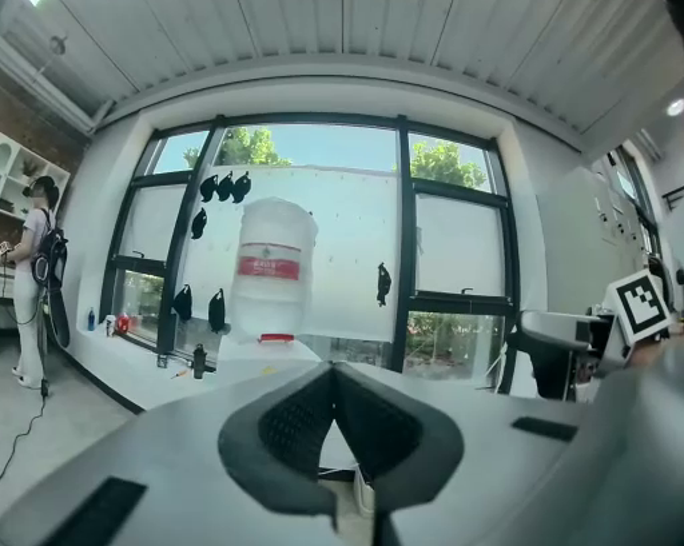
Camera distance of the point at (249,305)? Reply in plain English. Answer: Around 1.8 ft.
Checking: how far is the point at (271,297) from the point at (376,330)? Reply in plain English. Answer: Best guess: 2.8 ft.
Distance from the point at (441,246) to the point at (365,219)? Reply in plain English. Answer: That's roughly 1.8 ft.
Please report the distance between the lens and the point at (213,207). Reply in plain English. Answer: Depth: 4.5 ft.
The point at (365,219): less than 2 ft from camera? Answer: No
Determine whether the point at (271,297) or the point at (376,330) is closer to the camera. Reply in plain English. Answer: The point at (271,297), by the look of it.
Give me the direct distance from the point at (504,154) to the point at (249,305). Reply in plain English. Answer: That's roughly 7.1 ft.
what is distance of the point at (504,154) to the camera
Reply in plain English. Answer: It's about 4.4 ft away.
